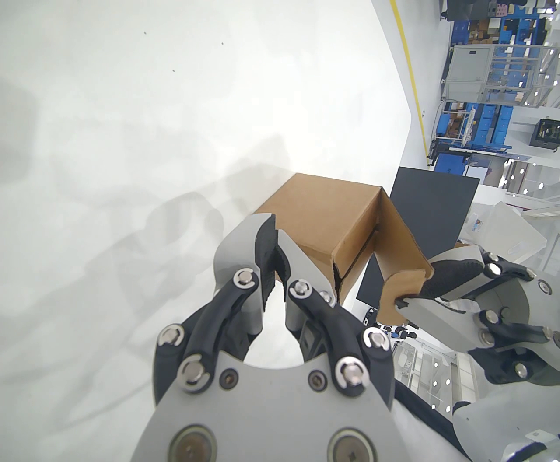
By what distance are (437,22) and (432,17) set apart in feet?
1.480

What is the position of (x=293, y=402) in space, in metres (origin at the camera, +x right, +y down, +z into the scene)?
(0.005, 0.044, 0.053)

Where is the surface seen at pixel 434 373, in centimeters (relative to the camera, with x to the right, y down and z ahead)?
(378.4, 328.1, 461.0)

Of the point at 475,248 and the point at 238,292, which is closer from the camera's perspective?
the point at 238,292

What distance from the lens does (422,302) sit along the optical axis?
0.126 metres

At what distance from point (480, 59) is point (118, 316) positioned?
6.811 m

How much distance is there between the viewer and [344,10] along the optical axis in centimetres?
19.0

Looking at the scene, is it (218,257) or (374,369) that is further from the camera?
(218,257)

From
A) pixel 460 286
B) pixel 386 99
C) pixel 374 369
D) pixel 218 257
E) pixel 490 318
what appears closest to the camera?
pixel 374 369

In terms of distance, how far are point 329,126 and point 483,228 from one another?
1127 mm

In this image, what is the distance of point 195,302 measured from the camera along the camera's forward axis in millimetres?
160

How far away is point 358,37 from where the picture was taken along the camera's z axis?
0.728 feet

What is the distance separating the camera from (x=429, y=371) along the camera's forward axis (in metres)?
4.650

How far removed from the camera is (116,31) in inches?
3.16

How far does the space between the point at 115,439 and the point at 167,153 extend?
0.202 m

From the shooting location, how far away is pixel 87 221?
0.309 feet

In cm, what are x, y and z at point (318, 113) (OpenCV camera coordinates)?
(4.6, -12.2, 20.9)

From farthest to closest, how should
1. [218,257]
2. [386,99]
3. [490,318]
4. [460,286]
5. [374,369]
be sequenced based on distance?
1. [386,99]
2. [460,286]
3. [490,318]
4. [218,257]
5. [374,369]

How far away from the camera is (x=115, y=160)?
96 mm

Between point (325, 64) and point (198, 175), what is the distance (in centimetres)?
17.0

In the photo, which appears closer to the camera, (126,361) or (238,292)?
(238,292)

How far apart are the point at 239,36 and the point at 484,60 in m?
6.662

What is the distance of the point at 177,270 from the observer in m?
0.139
